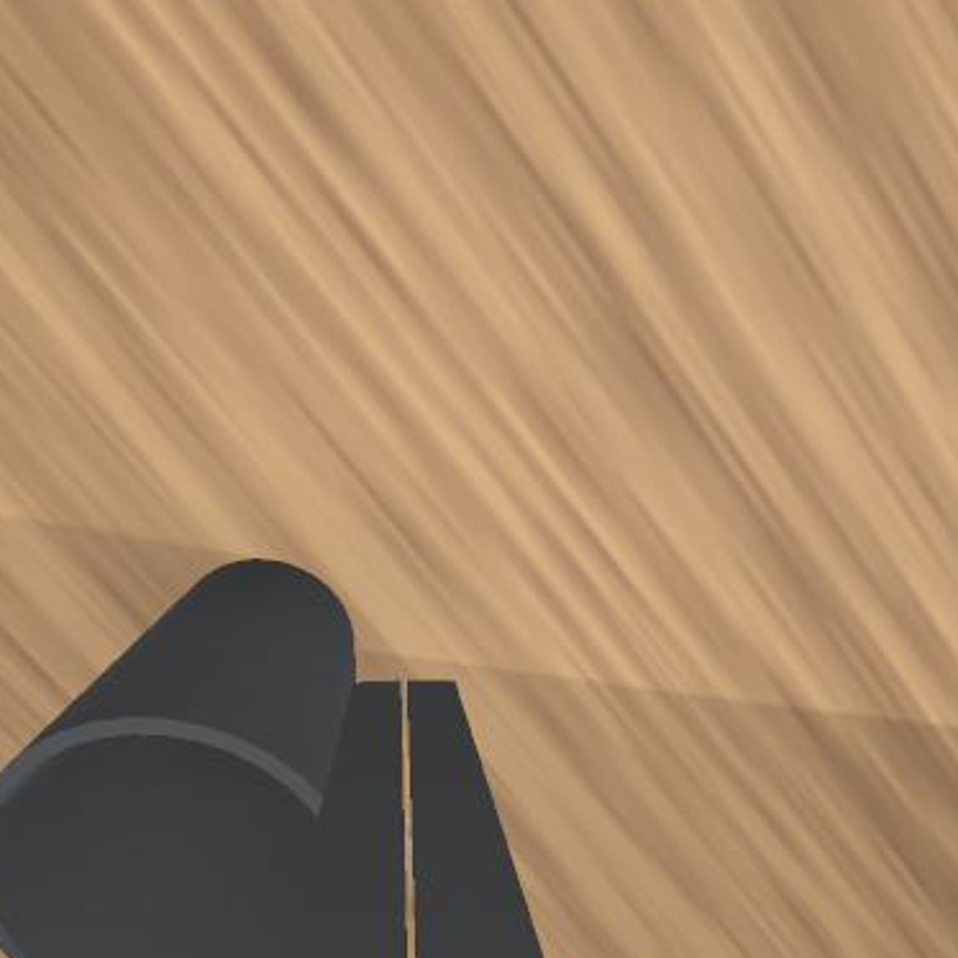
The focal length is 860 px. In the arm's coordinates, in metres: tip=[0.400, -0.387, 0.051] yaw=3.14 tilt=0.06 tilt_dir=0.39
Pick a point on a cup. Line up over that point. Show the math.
Cup: pixel (165, 826)
Going straight down, the gripper lands at: (421, 485)
Offset right in the image ≈ -0.055 m
Offset up in the image ≈ -0.062 m
Image right, in the arm's axes = (cos(yaw), sin(yaw)) = (cos(3.14), sin(3.14)) = (-1.000, 0.002)
Image up, in the arm's axes = (-sin(yaw), cos(yaw)) = (-0.002, -1.000)
Move = offset right * image right + offset up * image up = -0.055 * (-1.000, 0.002) + (-0.062) * (-0.002, -1.000) = (0.055, 0.062) m
Target = tip + move = (0.400, -0.387) + (0.055, 0.062) = (0.455, -0.325) m
Length of the move = sqrt(0.055^2 + 0.062^2) = 0.083 m
Already lined up (within 0.02 m)? 0.083 >= 0.02, so no
